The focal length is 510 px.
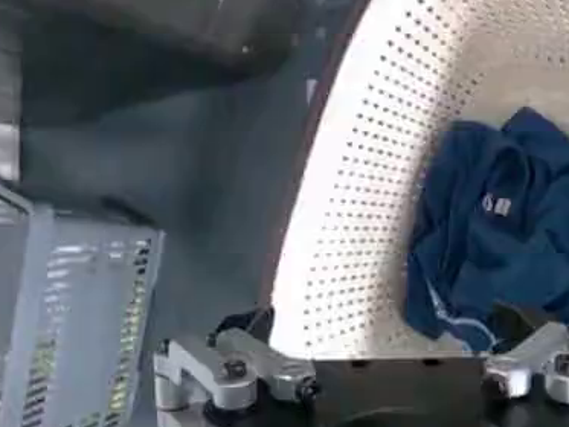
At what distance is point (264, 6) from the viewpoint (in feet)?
1.951

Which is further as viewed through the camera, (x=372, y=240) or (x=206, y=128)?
(x=206, y=128)

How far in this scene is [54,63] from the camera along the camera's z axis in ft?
2.060

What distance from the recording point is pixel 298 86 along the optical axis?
631 millimetres

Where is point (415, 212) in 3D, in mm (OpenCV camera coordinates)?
(130, -1, 483)

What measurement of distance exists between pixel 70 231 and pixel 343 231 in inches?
14.35

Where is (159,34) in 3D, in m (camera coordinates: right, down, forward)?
(-0.122, -0.179, 0.521)

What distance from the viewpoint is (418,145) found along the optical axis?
1.485ft

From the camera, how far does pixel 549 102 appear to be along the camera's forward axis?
431mm

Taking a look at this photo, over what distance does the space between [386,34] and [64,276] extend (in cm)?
48.7

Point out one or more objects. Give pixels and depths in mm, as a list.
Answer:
- white laundry basket [380,141]: 421 mm
- dark blue garment [548,218]: 392 mm

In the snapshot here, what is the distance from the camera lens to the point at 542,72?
0.430 m

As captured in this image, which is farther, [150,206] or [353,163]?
[150,206]

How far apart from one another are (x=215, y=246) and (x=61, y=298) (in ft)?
0.624

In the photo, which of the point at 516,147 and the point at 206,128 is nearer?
the point at 516,147

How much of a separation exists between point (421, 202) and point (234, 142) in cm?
30.8

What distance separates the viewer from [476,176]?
0.429 meters

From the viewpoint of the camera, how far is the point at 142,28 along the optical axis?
0.509m
